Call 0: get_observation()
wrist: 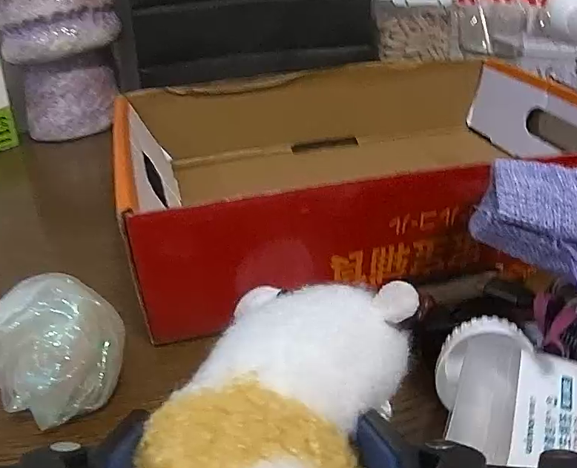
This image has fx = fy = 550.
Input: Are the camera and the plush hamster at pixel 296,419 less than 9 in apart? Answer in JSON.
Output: {"answer": true}
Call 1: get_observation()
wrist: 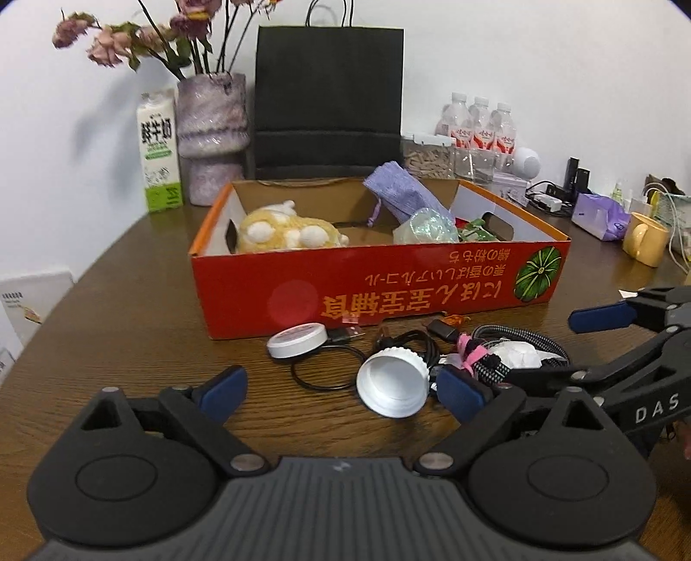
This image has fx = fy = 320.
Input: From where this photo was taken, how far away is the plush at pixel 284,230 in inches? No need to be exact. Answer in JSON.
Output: {"answer_in": 12}
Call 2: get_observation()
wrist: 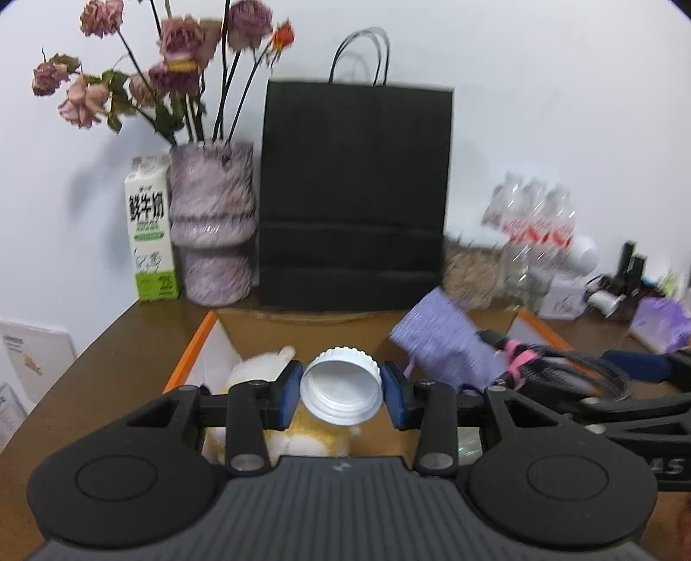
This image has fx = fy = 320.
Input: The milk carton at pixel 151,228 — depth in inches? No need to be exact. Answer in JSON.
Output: {"answer_in": 17}
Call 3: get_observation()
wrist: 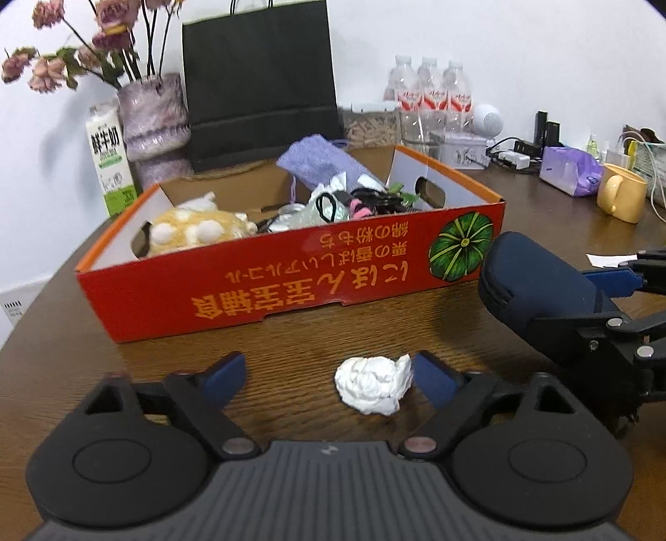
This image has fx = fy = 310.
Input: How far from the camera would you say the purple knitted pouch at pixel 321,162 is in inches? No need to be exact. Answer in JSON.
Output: {"answer_in": 13}
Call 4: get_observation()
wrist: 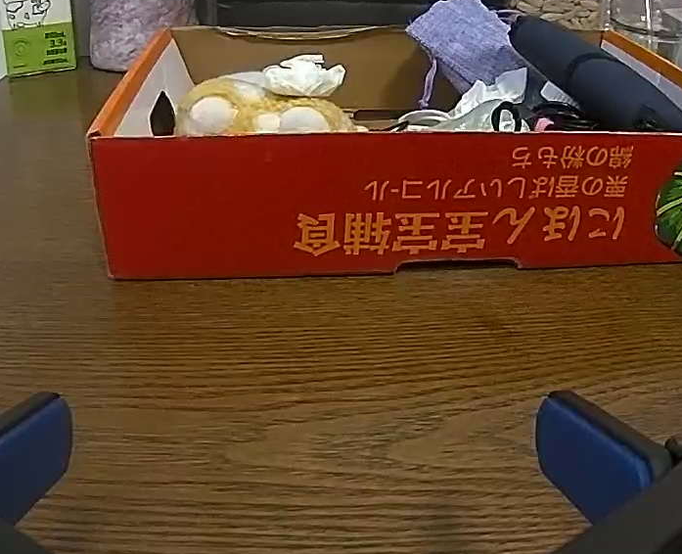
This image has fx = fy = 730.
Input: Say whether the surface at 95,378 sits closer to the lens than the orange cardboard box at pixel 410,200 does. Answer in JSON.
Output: {"answer": true}
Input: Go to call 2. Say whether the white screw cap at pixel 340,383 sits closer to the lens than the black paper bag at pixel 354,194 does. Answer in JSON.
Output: {"answer": true}
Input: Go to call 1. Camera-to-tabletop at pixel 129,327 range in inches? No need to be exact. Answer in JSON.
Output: {"answer_in": 9}
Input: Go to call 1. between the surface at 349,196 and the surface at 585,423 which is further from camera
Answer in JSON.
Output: {"answer": "surface at 349,196"}
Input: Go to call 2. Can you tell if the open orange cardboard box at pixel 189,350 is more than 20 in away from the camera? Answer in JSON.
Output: {"answer": false}
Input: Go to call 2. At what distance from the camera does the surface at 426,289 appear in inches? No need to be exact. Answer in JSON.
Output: {"answer_in": 18}
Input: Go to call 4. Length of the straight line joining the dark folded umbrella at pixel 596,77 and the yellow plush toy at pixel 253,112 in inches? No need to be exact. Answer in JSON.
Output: {"answer_in": 7}
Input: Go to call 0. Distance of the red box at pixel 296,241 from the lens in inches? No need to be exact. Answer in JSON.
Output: {"answer_in": 10}
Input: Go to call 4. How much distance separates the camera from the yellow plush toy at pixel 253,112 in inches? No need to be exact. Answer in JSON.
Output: {"answer_in": 15}
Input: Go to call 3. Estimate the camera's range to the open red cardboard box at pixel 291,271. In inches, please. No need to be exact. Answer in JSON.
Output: {"answer_in": 8}
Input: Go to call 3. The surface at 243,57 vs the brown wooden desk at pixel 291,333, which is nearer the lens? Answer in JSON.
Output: {"answer": "brown wooden desk at pixel 291,333"}
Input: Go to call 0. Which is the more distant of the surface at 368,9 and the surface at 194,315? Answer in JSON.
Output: {"answer": "surface at 368,9"}
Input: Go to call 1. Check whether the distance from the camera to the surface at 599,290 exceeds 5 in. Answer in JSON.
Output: {"answer": true}
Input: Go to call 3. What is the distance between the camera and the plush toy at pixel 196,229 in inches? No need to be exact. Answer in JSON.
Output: {"answer_in": 10}
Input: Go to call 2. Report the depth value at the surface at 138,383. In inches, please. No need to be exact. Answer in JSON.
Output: {"answer_in": 11}
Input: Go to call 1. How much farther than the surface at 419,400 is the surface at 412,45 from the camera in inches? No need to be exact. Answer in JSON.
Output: {"answer_in": 14}
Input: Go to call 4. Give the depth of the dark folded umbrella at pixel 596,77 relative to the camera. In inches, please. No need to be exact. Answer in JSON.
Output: {"answer_in": 14}
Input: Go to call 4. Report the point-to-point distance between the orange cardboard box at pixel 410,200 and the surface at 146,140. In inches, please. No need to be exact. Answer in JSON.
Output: {"answer_in": 5}
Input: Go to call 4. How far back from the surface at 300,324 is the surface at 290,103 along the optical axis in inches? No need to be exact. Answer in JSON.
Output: {"answer_in": 3}
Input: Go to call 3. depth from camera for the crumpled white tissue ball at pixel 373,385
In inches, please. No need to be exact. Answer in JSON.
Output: {"answer_in": 6}
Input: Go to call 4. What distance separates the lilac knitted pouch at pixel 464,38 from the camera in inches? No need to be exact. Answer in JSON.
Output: {"answer_in": 18}
